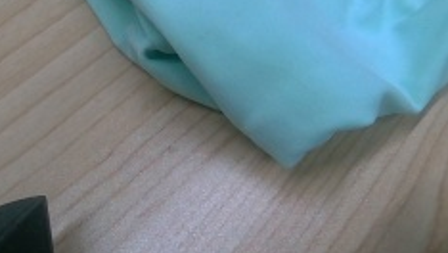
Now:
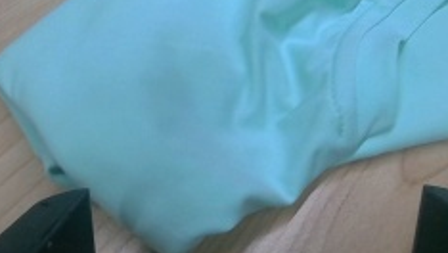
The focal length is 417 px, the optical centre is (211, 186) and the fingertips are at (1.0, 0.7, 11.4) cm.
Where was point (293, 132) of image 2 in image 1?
[418, 34]
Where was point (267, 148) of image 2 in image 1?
[386, 51]
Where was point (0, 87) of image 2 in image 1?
out of view
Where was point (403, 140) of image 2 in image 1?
out of view
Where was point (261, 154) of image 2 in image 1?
[381, 56]
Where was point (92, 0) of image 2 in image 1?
out of view
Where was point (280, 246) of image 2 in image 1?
[399, 160]
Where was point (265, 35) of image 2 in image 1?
out of view
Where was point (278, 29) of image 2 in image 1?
out of view
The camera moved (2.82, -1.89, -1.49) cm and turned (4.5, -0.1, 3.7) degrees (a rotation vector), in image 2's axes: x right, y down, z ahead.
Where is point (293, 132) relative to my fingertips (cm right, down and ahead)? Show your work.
Same point in image 1: (418, 34)
Lens distortion: small
With the camera's turn undone = (418, 34) rotated by (-4.5, 0.1, -3.7) degrees = (405, 57)
Disparity in x = 405 - 293 = 112 px
Pixels from centre = 405 - 211 = 194 px
Depth = (focal length × move right - pixels from centre × move ahead) / disparity = (417 × 2.82 - 194 × (-1.49)) / 112 = (1175.94 - (-289.06)) / 112 = 1465 / 112 = 13.1 cm
Right of the camera = (x - centre x) × depth / focal length = (293 - 211) × 13.1 / 417 = 2.6 cm
Down from the camera = (y - centre y) × depth / focal length = (132 - 186) × 13.1 / 417 = -1.7 cm
Offset = (right, down, depth) - fingertips = (2.6, -1.7, 13.1) - (1.0, 0.7, 11.4) = (1.6, -2.4, 1.7) cm
Between the fingers? no
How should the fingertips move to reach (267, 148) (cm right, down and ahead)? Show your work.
Same point in image 1: (386, 51)
Lens distortion: small
With the camera's turn undone = (386, 51) rotated by (-4.5, 0.1, -3.7) degrees = (375, 76)
Disparity in x = 375 - 267 = 108 px
Pixels from centre = 375 - 211 = 164 px
Depth = (focal length × move right - pixels from centre × move ahead) / disparity = (417 × 2.82 - 164 × (-1.49)) / 108 = (1175.94 - (-244.36)) / 108 = 1420.3 / 108 = 13.2 cm
Right of the camera = (x - centre x) × depth / focal length = (267 - 211) × 13.2 / 417 = 1.8 cm
Down from the camera = (y - centre y) × depth / focal length = (148 - 186) × 13.2 / 417 = -1.2 cm
Offset = (right, down, depth) - fingertips = (1.8, -1.2, 13.2) - (1.0, 0.7, 11.4) = (0.8, -1.9, 1.8) cm
Between the fingers? no
